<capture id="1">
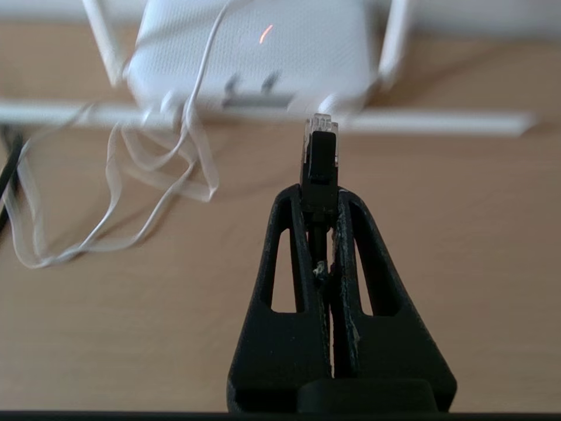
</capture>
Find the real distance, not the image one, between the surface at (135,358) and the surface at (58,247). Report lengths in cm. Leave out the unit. 11.0
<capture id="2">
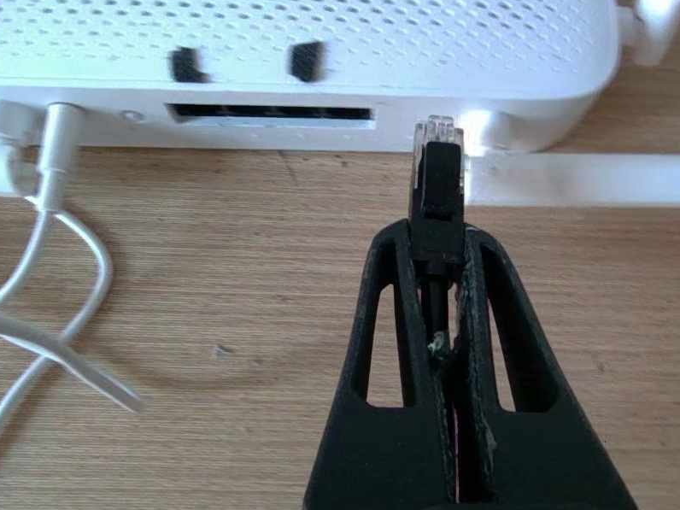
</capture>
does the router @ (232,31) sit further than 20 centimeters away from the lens No.
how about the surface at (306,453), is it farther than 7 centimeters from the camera Yes.
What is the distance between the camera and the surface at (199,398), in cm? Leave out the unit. 16.0
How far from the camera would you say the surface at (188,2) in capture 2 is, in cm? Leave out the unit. 15.3
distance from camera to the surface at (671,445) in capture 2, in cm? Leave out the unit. 15.0
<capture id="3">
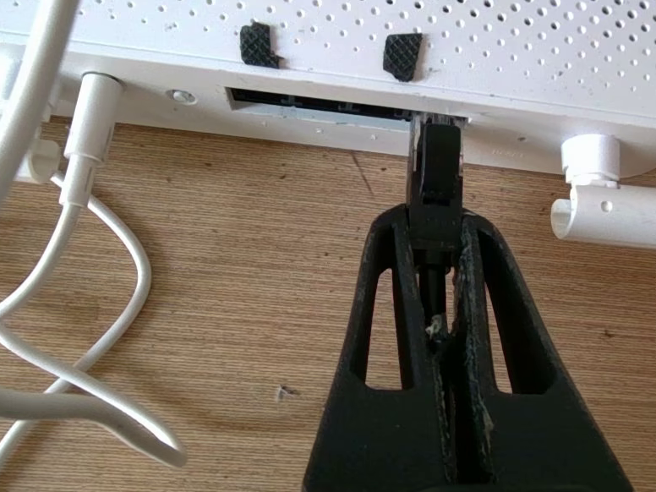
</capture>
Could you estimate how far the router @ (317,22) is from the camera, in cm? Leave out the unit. 12.1
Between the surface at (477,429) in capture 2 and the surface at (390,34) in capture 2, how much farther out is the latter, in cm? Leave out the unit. 6.9
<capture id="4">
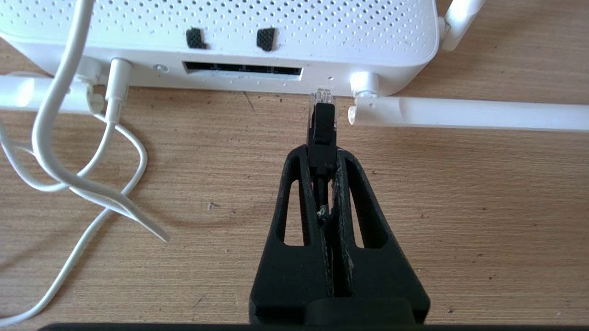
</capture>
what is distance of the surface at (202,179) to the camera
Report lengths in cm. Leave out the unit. 15.4
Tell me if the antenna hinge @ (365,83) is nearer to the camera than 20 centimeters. Yes.
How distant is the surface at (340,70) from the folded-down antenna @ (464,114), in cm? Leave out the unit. 6.7
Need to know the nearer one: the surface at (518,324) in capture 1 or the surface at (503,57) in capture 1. surface at (518,324) in capture 1
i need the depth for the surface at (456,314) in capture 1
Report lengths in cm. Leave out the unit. 26.5
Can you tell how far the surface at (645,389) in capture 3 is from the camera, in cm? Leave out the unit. 13.8
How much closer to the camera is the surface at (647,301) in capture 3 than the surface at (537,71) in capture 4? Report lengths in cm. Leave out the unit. 4.7
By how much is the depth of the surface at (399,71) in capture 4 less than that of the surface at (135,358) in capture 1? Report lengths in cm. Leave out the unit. 11.4
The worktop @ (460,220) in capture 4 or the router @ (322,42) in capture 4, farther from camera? worktop
